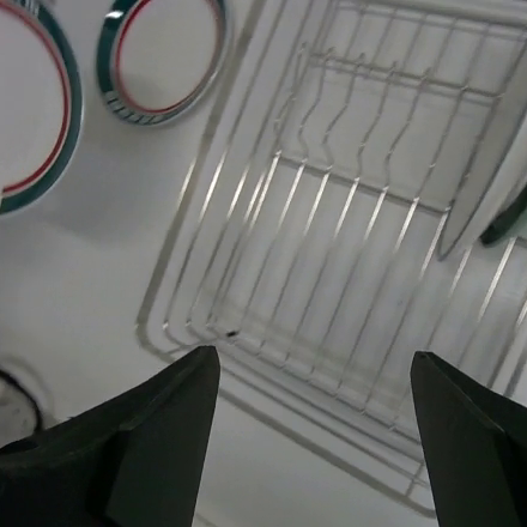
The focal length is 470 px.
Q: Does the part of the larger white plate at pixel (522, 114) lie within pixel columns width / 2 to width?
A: yes
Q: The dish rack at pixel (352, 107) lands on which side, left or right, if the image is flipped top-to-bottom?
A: right
